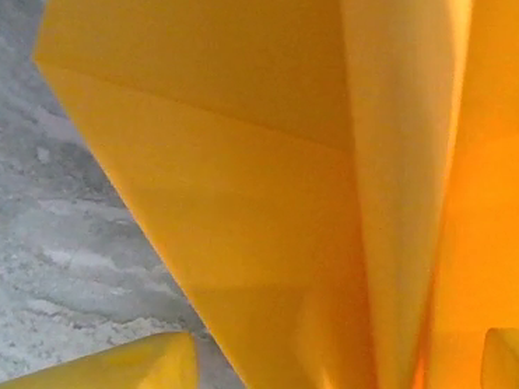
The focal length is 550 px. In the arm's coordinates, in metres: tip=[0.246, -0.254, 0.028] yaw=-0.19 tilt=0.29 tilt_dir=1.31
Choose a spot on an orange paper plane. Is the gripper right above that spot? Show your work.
Orange paper plane: pixel (407, 70)
Spot straight below the gripper: (337, 361)
Gap right in the image ~ 0.011 m
Gap up in the image ~ 0.048 m
Image right, in the arm's axes = (cos(yaw), sin(yaw)) = (cos(-0.19), sin(-0.19)) = (0.982, -0.189)
Image up, in the arm's axes = (-sin(yaw), cos(yaw)) = (0.189, 0.982)
Move = gap right * image right + gap up * image up = 0.011 * (0.982, -0.189) + 0.048 * (0.189, 0.982) = (0.020, 0.045) m
New position = tip + move = (0.246, -0.254) + (0.020, 0.045) = (0.266, -0.209) m
Length of the move = sqrt(0.020**2 + 0.045**2) = 0.049 m
Lined up (within 0.02 m)? 0.049 >= 0.02, so no
